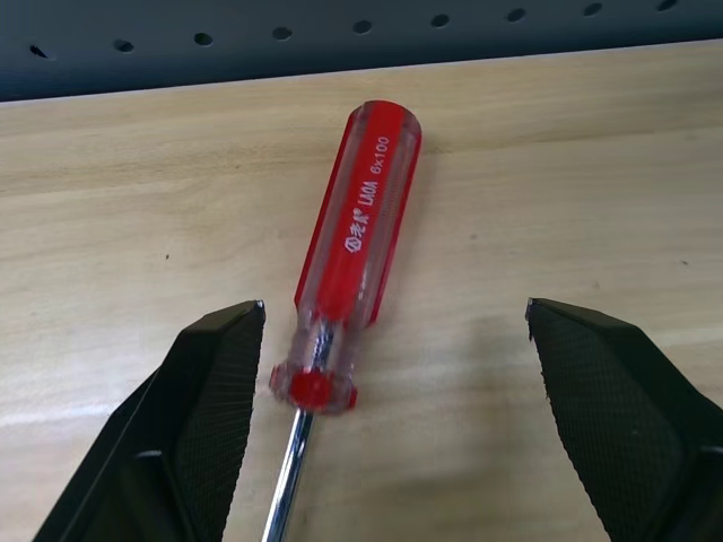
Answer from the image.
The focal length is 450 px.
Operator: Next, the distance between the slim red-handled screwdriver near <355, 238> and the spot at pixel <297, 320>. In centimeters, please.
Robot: ~3.0 centimeters
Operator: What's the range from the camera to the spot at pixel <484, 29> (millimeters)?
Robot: The camera is 141 millimeters from the spot at pixel <484, 29>.
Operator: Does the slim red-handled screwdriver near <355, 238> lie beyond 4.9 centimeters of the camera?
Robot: Yep
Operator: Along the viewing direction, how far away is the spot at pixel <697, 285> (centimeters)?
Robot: 13.2 centimeters or so.
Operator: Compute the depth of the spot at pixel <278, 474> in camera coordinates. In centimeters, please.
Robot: Looks like 11.7 centimeters.
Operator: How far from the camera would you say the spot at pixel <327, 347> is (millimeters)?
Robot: About 112 millimeters.
